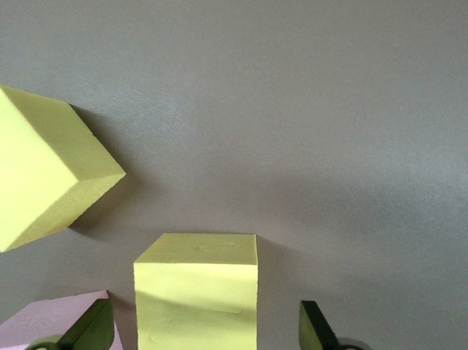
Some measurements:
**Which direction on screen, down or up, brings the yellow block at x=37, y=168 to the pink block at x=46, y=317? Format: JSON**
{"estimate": "down"}

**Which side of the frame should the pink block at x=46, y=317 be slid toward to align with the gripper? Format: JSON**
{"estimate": "right"}

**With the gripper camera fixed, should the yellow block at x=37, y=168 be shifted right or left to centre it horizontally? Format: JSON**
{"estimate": "right"}

